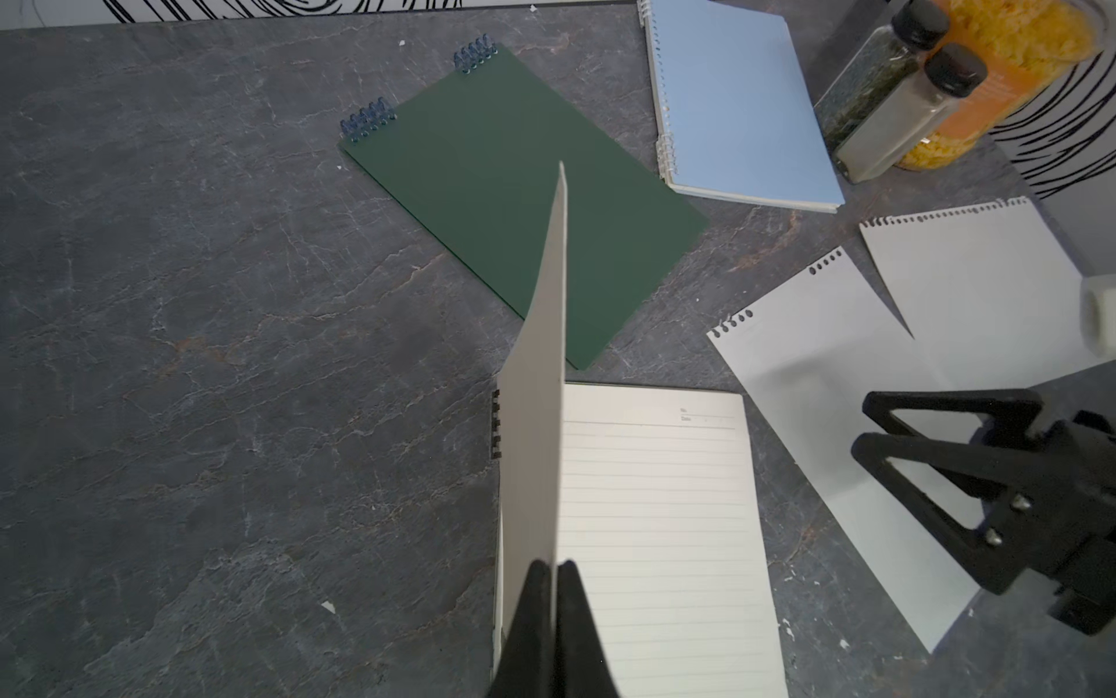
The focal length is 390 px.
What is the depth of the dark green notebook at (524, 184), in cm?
33.7
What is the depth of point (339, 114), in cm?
33.1
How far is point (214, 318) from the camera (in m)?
0.260
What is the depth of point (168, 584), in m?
0.211
